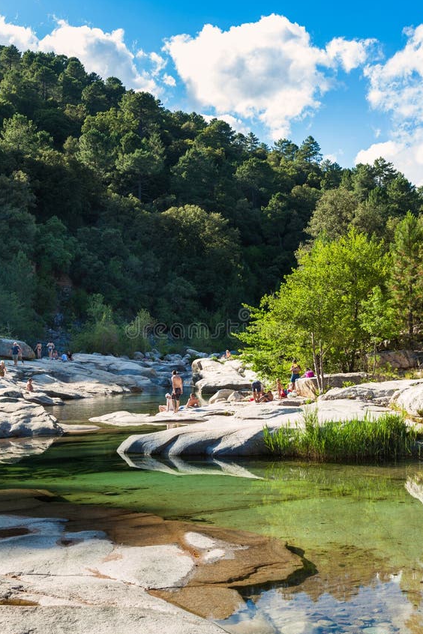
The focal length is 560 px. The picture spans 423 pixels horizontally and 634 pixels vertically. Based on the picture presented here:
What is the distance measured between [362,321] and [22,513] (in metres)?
17.4

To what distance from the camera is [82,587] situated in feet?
14.0

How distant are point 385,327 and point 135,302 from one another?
40.6 meters

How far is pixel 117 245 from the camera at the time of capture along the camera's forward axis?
196ft

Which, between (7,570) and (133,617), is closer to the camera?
(133,617)

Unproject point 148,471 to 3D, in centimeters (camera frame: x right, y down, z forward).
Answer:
(-115, 285, 1029)

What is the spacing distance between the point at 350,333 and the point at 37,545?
60.1 ft

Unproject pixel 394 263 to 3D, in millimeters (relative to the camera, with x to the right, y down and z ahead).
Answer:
(9966, -2926, 30700)

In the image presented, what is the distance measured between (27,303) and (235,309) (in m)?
26.6

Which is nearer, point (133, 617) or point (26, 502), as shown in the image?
point (133, 617)

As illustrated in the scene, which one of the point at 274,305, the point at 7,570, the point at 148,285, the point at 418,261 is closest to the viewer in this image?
the point at 7,570

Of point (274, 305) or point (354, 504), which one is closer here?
point (354, 504)

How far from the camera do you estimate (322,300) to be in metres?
19.6

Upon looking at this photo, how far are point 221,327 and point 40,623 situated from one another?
194 ft

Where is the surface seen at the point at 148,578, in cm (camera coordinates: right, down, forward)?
(-52, 217, 462)

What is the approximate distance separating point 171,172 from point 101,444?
2681 inches

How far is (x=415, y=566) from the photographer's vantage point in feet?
16.5

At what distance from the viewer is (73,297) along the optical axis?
180 ft

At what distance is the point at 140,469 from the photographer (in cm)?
1051

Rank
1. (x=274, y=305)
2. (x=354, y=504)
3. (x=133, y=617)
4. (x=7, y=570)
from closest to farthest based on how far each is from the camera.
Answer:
(x=133, y=617) < (x=7, y=570) < (x=354, y=504) < (x=274, y=305)

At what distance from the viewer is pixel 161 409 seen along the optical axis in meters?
19.7

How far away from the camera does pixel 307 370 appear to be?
70.0ft

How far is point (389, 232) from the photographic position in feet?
178
